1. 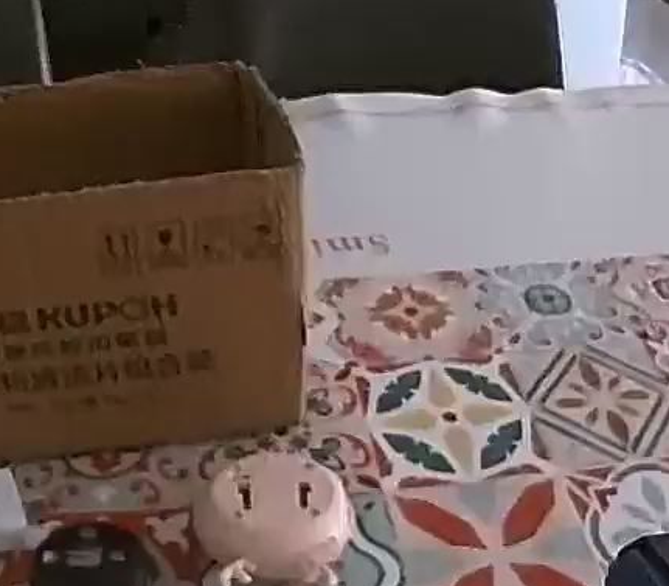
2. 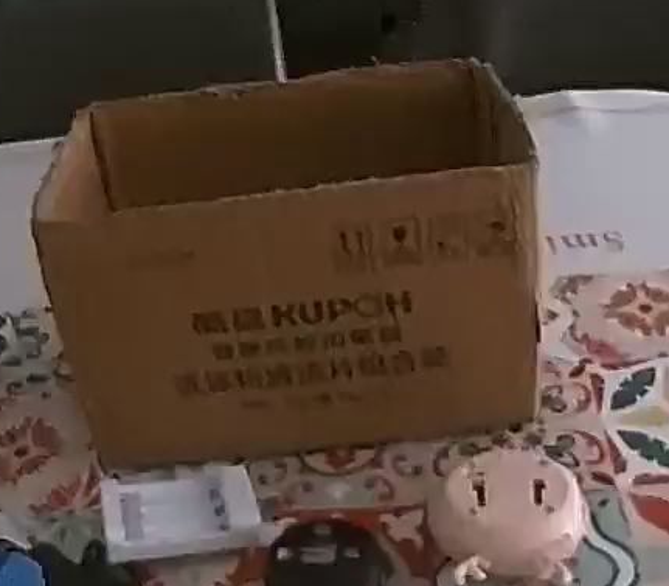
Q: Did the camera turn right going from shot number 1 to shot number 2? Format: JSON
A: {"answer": "no"}
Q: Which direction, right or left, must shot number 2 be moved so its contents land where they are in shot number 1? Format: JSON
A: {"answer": "left"}
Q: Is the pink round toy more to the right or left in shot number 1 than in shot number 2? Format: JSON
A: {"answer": "left"}
